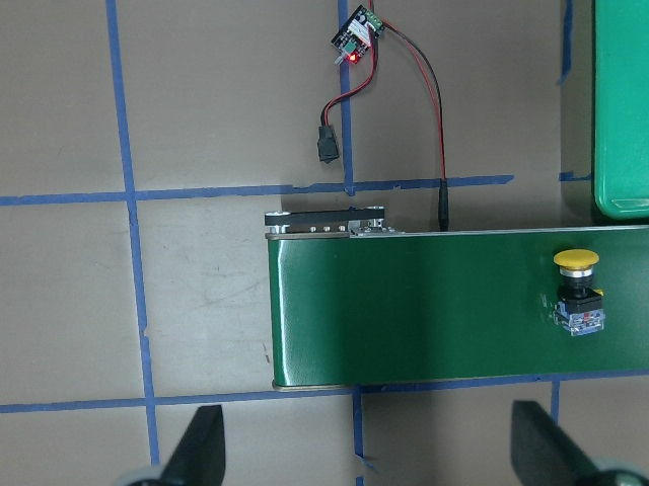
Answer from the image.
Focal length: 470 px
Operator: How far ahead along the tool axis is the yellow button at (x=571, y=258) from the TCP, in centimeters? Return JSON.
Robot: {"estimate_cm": 30.5}
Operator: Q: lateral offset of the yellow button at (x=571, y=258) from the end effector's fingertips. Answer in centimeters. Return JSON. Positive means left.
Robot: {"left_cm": -22.4}
